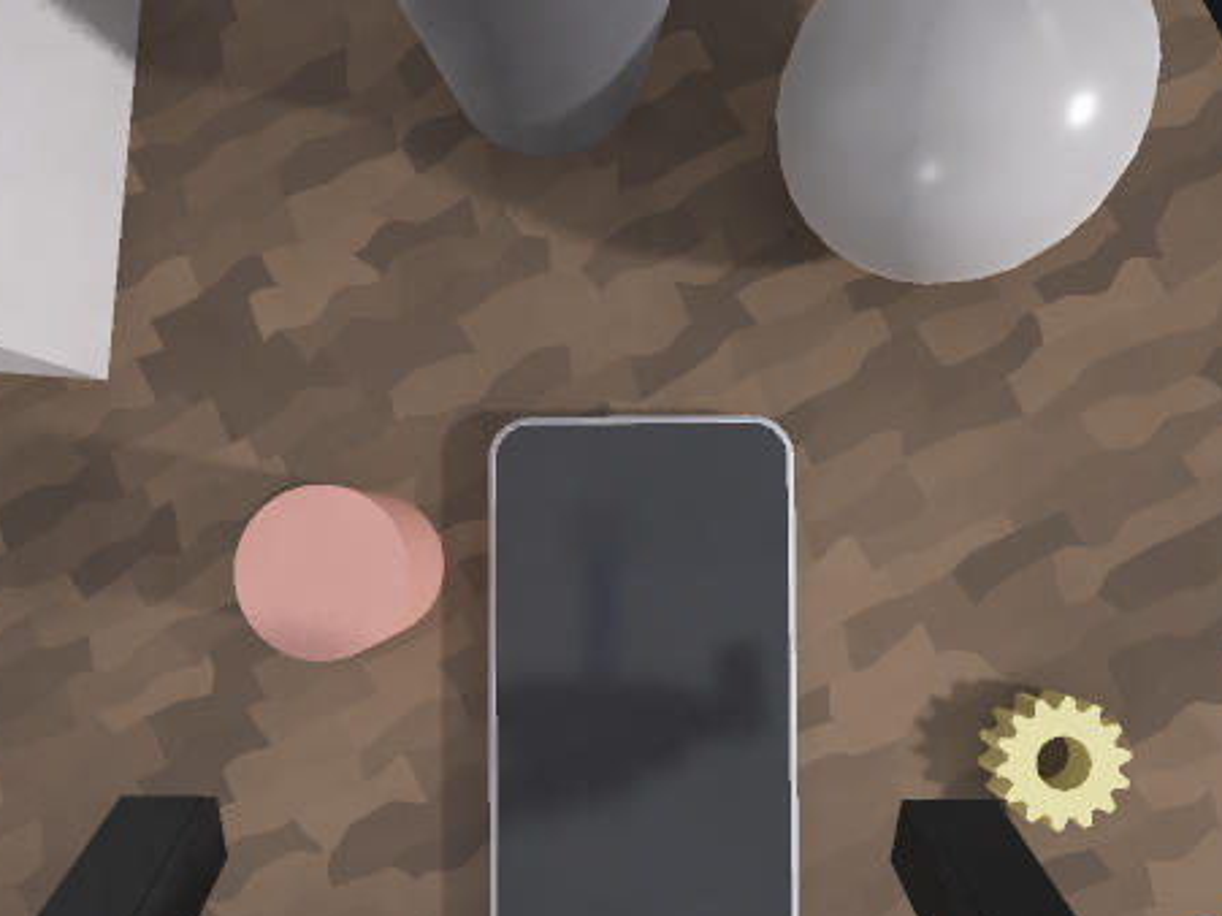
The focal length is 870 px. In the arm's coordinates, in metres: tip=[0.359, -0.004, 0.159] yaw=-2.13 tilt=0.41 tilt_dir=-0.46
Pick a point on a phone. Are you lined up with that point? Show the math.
Phone: pixel (643, 730)
Going straight down, the gripper lands at: (575, 706)
Gap right in the image ≈ 0.016 m
Gap up in the image ≈ -0.005 m
Image right, in the arm's axes = (cos(yaw), sin(yaw)) = (cos(-2.13), sin(-2.13)) = (-0.531, -0.848)
Image up, in the arm's axes = (-sin(yaw), cos(yaw)) = (0.848, -0.531)
Move = gap right * image right + gap up * image up = 0.016 * (-0.531, -0.848) + (-0.005) * (0.848, -0.531) = (-0.013, -0.011) m
Target = tip + move = (0.359, -0.004) + (-0.013, -0.011) = (0.346, -0.015) m
Length of the move = sqrt((-0.013)^2 + (-0.011)^2) = 0.017 m
Lined up (within 0.02 m)? 0.017 < 0.02, so yes
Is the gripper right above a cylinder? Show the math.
Cylinder: pixel (337, 570)
Going straight down, the gripper lands at: (575, 706)
Gap right in the image ≈ -0.051 m
Gap up in the image ≈ 0.036 m
Image right, in the arm's axes = (cos(yaw), sin(yaw)) = (cos(-2.13), sin(-2.13)) = (-0.531, -0.848)
Image up, in the arm's axes = (-sin(yaw), cos(yaw)) = (0.848, -0.531)
Move = gap right * image right + gap up * image up = -0.051 * (-0.531, -0.848) + 0.036 * (0.848, -0.531) = (0.058, 0.024) m
Target = tip + move = (0.359, -0.004) + (0.058, 0.024) = (0.417, 0.020) m
Length of the move = sqrt(0.058^2 + 0.024^2) = 0.063 m
Lined up (within 0.02 m)? 0.063 >= 0.02, so no
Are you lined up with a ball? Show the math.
Ball: pixel (960, 126)
Going straight down, the gripper lands at: (575, 706)
Gap right in the image ≈ 0.070 m
Gap up in the image ≈ 0.118 m
Image right, in the arm's axes = (cos(yaw), sin(yaw)) = (cos(-2.13), sin(-2.13)) = (-0.531, -0.848)
Image up, in the arm's axes = (-sin(yaw), cos(yaw)) = (0.848, -0.531)
Move = gap right * image right + gap up * image up = 0.070 * (-0.531, -0.848) + 0.118 * (0.848, -0.531) = (0.063, -0.122) m
Target = tip + move = (0.359, -0.004) + (0.063, -0.122) = (0.422, -0.126) m
Length of the move = sqrt(0.063^2 + (-0.122)^2) = 0.137 m
Lined up (within 0.02 m)? 0.137 >= 0.02, so no
